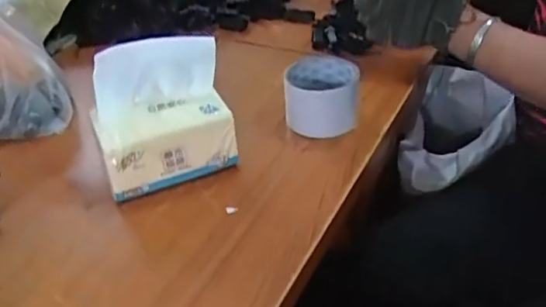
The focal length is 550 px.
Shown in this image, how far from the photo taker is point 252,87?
2.450ft

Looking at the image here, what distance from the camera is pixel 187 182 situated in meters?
0.567

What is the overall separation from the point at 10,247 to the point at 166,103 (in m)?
0.199

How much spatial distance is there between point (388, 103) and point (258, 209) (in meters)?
0.218

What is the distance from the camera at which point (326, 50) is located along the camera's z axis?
0.792 meters

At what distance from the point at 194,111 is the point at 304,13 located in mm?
409

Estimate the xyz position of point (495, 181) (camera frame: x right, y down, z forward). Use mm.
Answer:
(304, 38, 756)

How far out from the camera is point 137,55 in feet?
1.782

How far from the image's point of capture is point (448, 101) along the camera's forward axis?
2.973ft

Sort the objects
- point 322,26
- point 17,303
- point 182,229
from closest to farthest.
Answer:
1. point 17,303
2. point 182,229
3. point 322,26

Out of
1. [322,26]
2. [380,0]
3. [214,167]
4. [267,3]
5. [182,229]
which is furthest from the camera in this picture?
[267,3]

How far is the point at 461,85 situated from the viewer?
2.902 ft

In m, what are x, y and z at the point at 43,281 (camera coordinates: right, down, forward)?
(-0.198, 0.110, 0.479)

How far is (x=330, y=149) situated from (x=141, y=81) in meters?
0.210

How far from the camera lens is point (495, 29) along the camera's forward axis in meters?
0.631

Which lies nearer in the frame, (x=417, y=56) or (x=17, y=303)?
(x=17, y=303)

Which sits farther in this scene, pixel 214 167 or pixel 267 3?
pixel 267 3

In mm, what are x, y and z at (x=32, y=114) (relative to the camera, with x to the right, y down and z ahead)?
(-280, -46, 645)

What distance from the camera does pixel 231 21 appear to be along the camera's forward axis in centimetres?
87.4

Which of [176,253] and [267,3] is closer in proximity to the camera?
[176,253]

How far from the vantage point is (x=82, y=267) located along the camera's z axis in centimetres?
48.6

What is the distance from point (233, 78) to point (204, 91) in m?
0.205

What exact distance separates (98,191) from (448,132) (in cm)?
65.5
